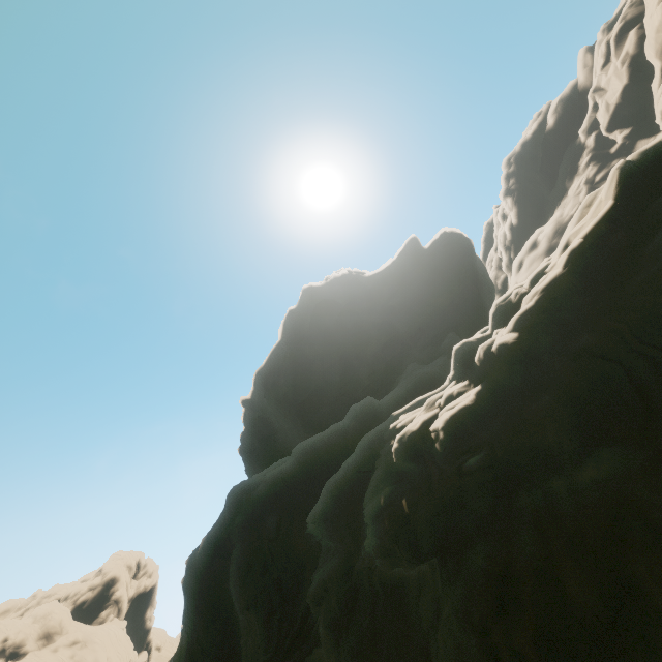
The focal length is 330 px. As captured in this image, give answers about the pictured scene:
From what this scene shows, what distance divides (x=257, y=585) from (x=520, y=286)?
72.9ft

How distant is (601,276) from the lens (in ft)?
35.7

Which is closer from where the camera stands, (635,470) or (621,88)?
(635,470)

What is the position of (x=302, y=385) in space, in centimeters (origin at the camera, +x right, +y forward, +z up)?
(-350, 4078, -669)

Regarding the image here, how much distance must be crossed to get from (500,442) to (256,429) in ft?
148

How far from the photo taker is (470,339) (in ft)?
49.9

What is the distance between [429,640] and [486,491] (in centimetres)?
571

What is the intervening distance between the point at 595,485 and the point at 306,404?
3183cm

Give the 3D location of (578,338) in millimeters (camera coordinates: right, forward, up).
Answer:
(8356, 11164, -262)

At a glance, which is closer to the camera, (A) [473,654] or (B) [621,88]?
(A) [473,654]

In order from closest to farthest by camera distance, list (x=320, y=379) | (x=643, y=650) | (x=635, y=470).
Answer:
1. (x=643, y=650)
2. (x=635, y=470)
3. (x=320, y=379)

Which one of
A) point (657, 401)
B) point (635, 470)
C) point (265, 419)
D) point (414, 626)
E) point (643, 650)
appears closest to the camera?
point (643, 650)

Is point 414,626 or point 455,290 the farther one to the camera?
point 455,290

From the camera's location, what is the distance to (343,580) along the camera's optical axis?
1595 cm

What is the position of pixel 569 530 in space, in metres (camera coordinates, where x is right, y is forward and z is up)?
(6.60, 9.16, -5.51)

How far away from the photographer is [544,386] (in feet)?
39.1

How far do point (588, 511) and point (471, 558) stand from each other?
3.49 m

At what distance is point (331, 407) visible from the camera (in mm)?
39312

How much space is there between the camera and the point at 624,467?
9.68 metres

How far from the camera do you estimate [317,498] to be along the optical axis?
885 inches

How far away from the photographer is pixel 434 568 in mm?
11484

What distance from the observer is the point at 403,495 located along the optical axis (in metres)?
12.6

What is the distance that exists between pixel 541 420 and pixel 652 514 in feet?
12.4
